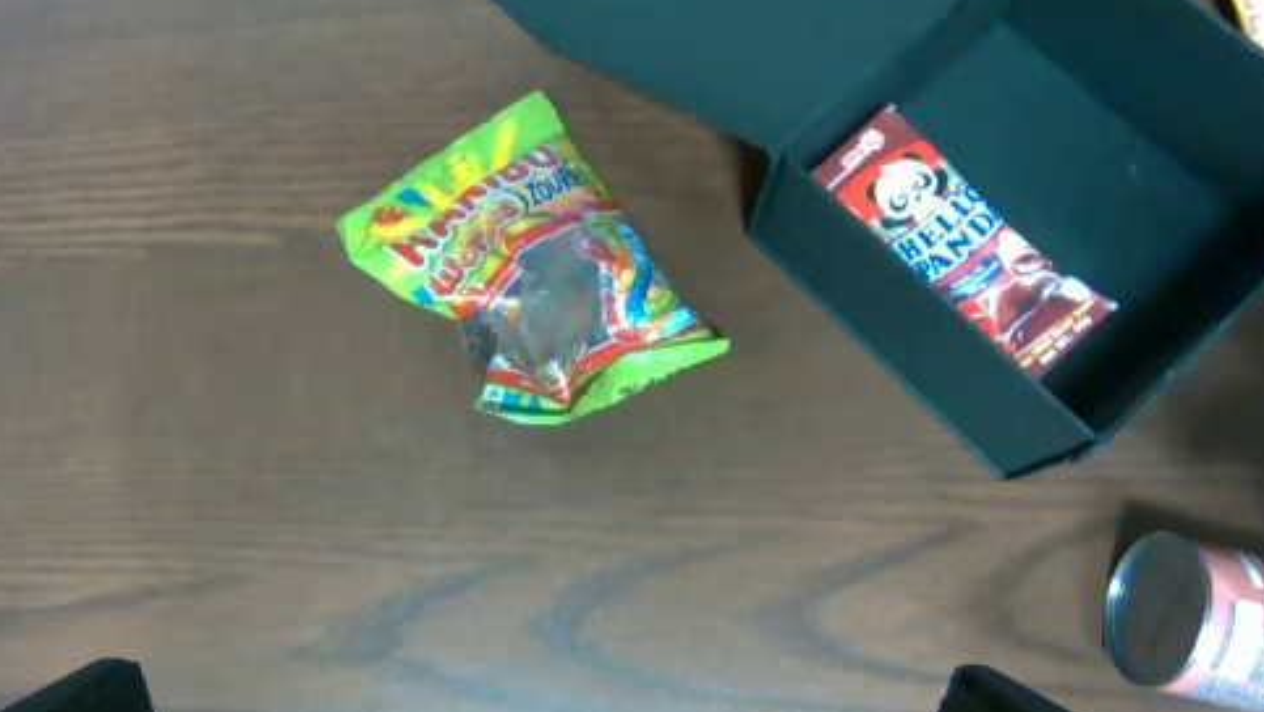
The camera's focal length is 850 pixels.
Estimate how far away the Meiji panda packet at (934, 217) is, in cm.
38.6
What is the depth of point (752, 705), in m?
0.400
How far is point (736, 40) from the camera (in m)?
0.451
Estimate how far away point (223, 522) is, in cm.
43.6
